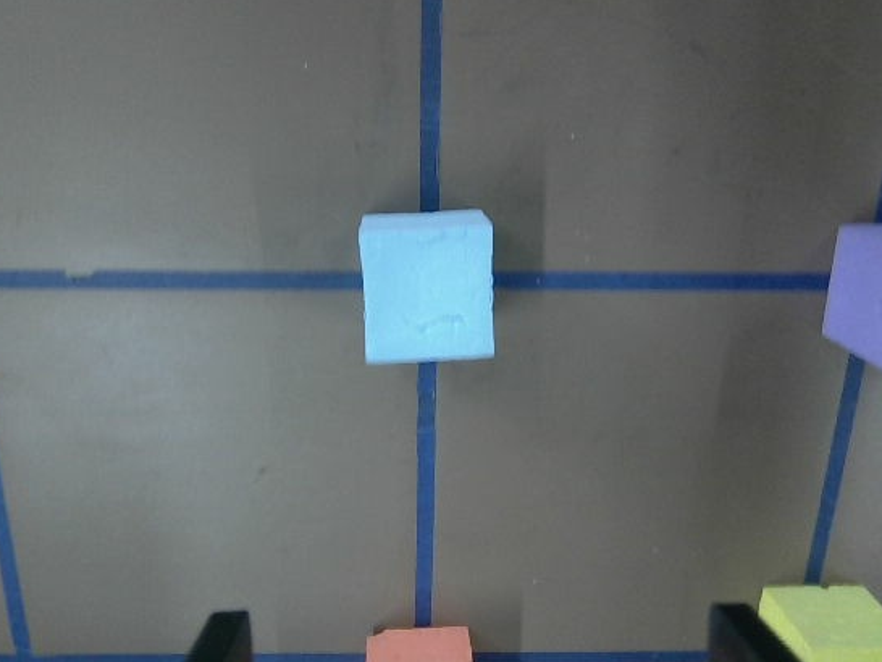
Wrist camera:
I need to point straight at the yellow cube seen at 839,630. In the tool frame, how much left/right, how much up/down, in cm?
right: 22.1 centimeters and down: 12.6 centimeters

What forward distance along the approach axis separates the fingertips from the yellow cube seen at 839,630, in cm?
24.6 centimeters

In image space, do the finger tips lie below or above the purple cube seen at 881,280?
below

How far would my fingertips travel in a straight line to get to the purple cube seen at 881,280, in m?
0.301 meters

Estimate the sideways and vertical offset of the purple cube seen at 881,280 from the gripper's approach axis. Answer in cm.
right: 20.8 centimeters and up: 7.0 centimeters

